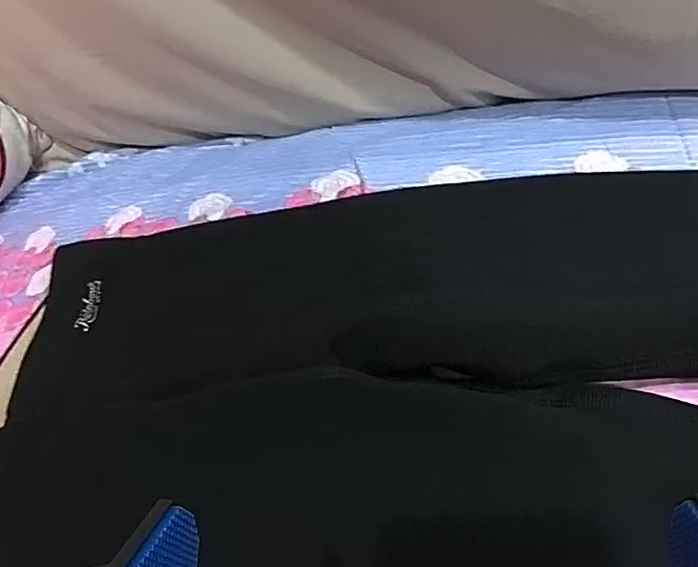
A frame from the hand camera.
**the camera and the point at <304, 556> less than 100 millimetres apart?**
no

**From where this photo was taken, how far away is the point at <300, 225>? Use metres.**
0.381 metres

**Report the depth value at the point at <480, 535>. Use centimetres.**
19.9 centimetres

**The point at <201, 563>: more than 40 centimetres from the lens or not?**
no

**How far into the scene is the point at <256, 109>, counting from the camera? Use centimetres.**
48.7 centimetres

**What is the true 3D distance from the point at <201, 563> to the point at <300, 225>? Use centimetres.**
22.4 centimetres

